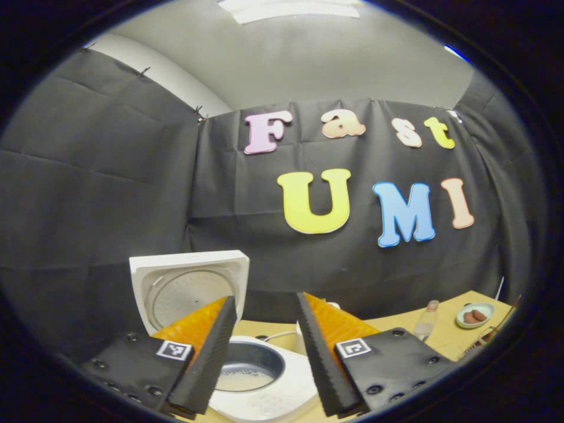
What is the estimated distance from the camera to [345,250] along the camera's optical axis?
30.44 inches

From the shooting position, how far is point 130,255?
1.950 feet

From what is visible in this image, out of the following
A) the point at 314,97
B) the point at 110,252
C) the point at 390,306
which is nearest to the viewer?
the point at 110,252

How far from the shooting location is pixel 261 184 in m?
0.956

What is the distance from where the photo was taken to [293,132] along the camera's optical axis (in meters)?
1.004

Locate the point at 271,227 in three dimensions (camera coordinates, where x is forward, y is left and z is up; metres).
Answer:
(0.876, 0.048, -0.086)

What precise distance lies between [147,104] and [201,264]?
1080mm

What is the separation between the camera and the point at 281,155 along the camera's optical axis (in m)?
0.977

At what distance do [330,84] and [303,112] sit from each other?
170.6 centimetres

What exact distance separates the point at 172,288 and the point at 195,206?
796mm

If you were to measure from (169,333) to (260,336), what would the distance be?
0.784 metres

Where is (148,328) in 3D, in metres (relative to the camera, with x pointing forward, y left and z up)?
(0.233, 0.261, -0.271)

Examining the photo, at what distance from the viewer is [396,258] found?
0.700 metres

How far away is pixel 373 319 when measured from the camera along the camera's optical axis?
0.659m

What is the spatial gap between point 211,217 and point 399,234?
37.54 inches

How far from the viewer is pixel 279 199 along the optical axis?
904mm

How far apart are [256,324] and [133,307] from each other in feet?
1.966

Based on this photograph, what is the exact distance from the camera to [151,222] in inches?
29.36

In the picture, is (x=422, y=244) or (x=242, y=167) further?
(x=242, y=167)

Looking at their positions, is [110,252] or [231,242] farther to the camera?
[231,242]

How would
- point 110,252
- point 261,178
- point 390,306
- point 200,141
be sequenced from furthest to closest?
point 200,141 > point 261,178 > point 390,306 > point 110,252

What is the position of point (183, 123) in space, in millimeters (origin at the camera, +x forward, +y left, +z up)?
(1029, 664, 696)
